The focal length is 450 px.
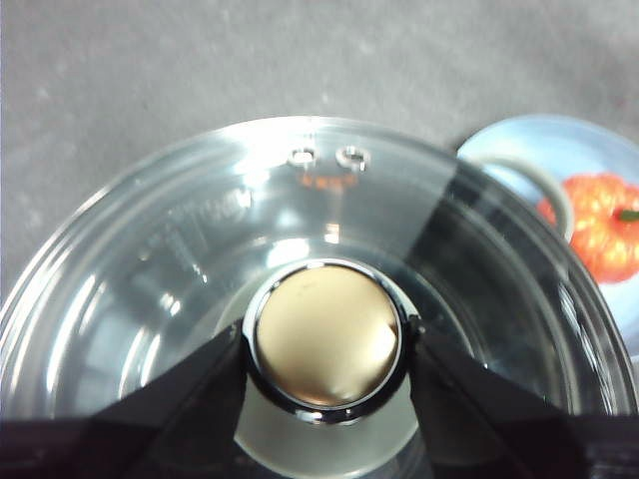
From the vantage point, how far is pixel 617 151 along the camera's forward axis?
15.24 inches

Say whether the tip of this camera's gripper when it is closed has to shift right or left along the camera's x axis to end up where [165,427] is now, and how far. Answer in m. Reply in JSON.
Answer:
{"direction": "left", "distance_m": 0.027}

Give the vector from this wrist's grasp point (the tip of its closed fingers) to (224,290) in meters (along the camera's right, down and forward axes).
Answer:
(-0.055, 0.000, 0.110)

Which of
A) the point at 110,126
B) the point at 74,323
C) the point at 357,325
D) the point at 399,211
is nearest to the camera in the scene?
the point at 357,325

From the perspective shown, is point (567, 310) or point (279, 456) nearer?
point (279, 456)

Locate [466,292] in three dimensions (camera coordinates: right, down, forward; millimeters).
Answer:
(73, 28, 239)

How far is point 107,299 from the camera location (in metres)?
0.20

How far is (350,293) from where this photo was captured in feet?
0.39

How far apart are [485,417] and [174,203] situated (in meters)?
0.17

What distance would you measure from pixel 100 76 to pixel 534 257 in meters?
0.39

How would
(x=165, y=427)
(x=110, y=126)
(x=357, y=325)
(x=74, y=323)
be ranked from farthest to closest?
(x=110, y=126), (x=74, y=323), (x=357, y=325), (x=165, y=427)

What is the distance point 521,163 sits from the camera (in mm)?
245

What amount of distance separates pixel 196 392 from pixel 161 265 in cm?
14.2

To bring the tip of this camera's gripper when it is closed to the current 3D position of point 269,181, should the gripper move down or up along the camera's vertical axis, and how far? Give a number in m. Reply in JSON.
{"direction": "up", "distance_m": 0.056}

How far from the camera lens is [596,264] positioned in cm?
29.9

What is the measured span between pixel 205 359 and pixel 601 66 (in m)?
0.49

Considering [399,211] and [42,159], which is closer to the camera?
[399,211]

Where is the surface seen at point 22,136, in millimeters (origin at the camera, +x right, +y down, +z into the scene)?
(-253, -86, 378)

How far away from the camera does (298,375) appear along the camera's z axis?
0.11 m

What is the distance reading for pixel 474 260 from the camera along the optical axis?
0.23m

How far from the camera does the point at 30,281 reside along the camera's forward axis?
7.08 inches

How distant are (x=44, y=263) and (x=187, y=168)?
2.78 inches

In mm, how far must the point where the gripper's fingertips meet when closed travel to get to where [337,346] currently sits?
21

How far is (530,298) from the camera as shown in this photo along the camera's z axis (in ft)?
0.69

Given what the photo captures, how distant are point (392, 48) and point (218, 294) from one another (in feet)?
1.05

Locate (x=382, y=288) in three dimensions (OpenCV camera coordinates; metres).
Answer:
(0.015, 0.013, 0.120)

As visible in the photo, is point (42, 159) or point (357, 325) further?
point (42, 159)
